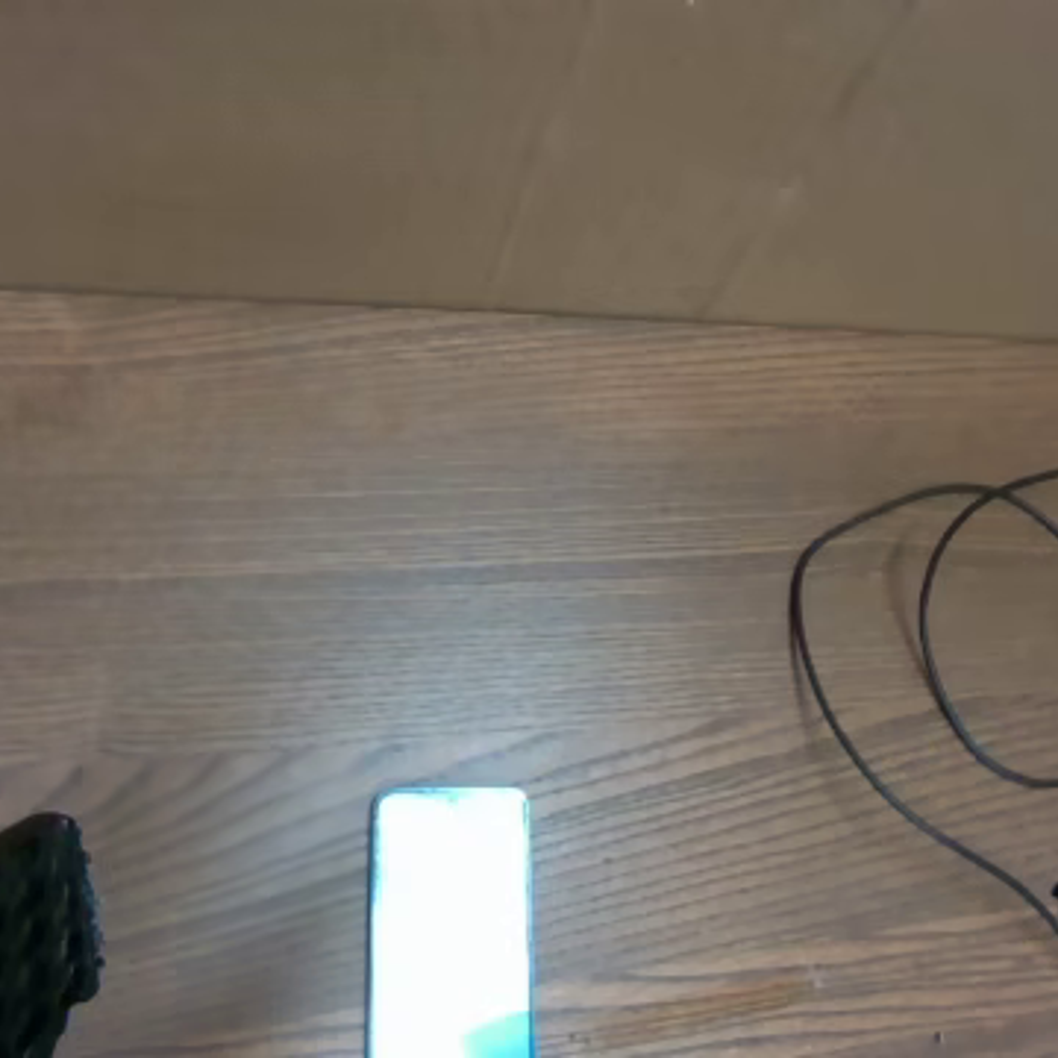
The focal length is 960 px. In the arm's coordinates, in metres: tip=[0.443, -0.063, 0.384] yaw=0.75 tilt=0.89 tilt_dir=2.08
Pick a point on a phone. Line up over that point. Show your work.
Phone: at (451, 853)
Spot straight below the gripper: (312, 915)
Gap right in the image ≈ 0.062 m
Gap up in the image ≈ 0.028 m
Image right, in the arm's axes = (cos(yaw), sin(yaw)) = (cos(0.75), sin(0.75)) = (0.732, 0.682)
Image up, in the arm's axes = (-sin(yaw), cos(yaw)) = (-0.682, 0.732)
Move = gap right * image right + gap up * image up = 0.062 * (0.732, 0.682) + 0.028 * (-0.682, 0.732) = (0.026, 0.063) m
New position = tip + move = (0.443, -0.063) + (0.026, 0.063) = (0.469, 0.000) m
Length of the move = sqrt(0.026^2 + 0.063^2) = 0.068 m
Lined up before moving (within 0.02 m)? 0.068 >= 0.02, so no
